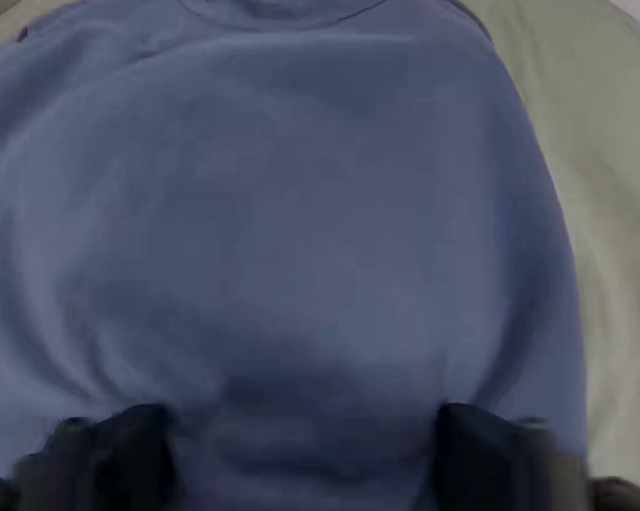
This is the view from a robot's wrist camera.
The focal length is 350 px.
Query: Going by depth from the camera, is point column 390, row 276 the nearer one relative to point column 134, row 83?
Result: Yep
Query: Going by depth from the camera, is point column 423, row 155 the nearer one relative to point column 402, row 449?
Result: Nope
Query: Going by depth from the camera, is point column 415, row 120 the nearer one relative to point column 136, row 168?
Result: Nope
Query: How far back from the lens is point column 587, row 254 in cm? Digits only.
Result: 12.1
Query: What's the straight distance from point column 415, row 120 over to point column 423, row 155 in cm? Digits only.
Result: 2.3
